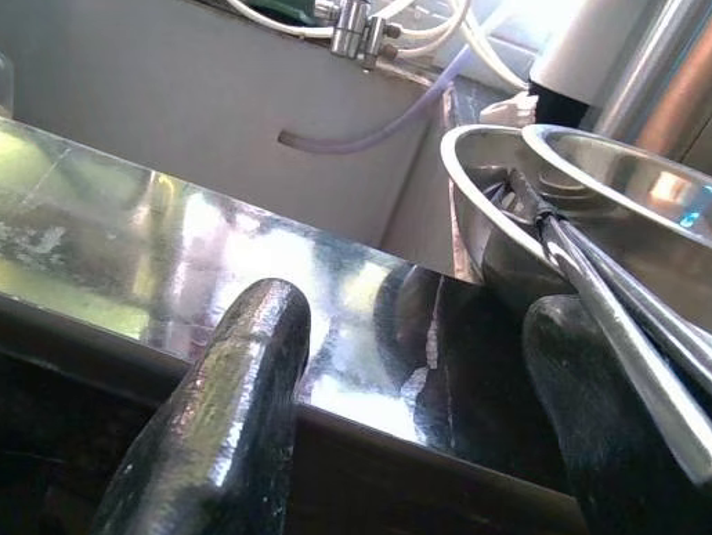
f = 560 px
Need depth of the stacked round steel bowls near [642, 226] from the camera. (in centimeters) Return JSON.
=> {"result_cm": 15.9}
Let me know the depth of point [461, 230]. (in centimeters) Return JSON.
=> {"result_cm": 17.8}
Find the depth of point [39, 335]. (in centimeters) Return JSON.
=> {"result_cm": 10.9}
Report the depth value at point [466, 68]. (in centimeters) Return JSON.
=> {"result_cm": 53.6}
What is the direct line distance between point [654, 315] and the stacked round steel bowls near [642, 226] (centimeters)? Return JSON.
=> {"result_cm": 9.4}
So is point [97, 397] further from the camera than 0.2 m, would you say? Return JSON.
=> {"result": false}
